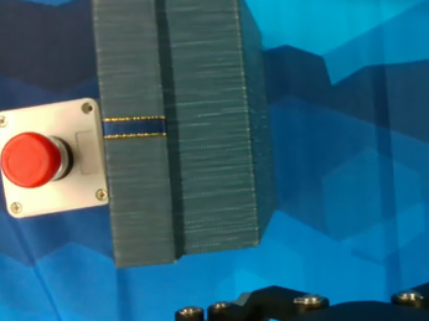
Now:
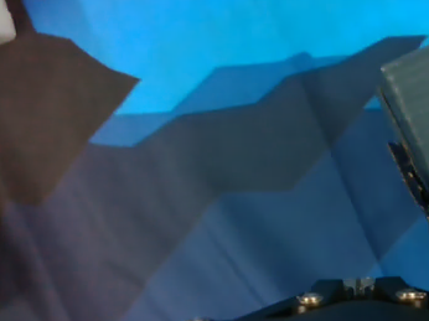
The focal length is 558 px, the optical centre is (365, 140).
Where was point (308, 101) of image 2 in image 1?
hidden
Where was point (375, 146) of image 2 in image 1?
hidden
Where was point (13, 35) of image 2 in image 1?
out of view
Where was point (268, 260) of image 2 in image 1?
hidden
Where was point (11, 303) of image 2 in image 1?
out of view
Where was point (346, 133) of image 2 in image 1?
hidden
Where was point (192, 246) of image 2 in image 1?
out of view
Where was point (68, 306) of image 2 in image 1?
out of view
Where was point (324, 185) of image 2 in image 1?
hidden
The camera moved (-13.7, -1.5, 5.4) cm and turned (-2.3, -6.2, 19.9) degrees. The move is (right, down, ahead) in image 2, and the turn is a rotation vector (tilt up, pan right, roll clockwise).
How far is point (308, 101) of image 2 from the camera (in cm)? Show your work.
In image 1: hidden, so can't triangulate
Depth by eye ≈ 39.5 cm
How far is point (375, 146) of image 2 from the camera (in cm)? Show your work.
In image 1: hidden, so can't triangulate
Depth by eye ≈ 39.4 cm
